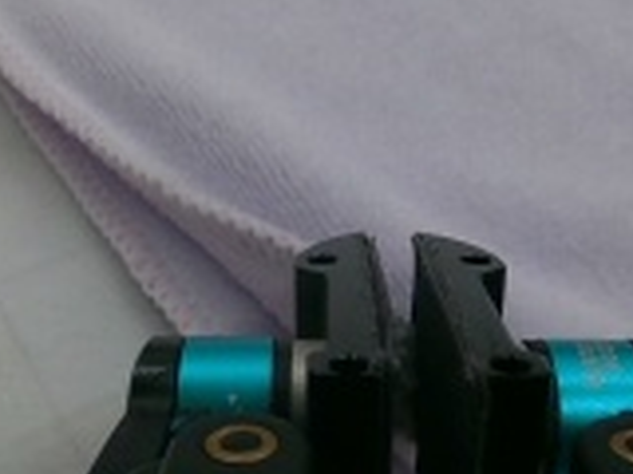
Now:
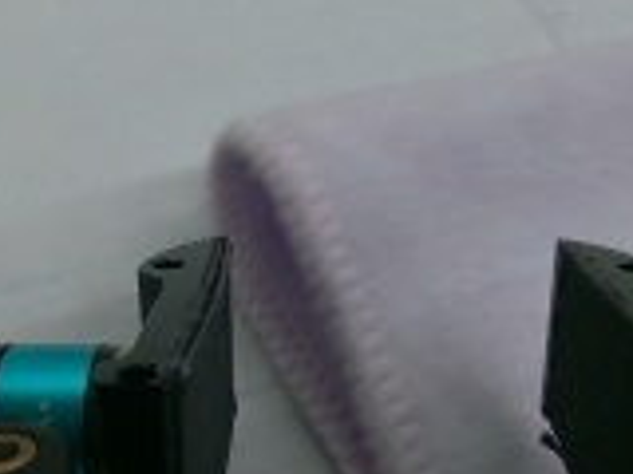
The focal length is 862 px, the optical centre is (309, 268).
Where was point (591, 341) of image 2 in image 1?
on the gripper
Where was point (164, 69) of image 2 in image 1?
out of view
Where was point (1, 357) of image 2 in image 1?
on the gripper
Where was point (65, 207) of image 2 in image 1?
out of view
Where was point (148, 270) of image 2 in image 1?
on the gripper
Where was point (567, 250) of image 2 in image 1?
on the gripper
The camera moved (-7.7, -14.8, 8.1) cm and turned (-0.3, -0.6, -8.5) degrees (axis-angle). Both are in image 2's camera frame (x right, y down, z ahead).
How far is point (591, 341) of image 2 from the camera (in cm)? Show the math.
Match in image 1: it moves with the camera, so can't triangulate
Estimated depth ≈ 8.8 cm
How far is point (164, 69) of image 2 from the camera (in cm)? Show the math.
Match in image 1: out of view, so can't triangulate
Estimated depth ≈ 14.2 cm
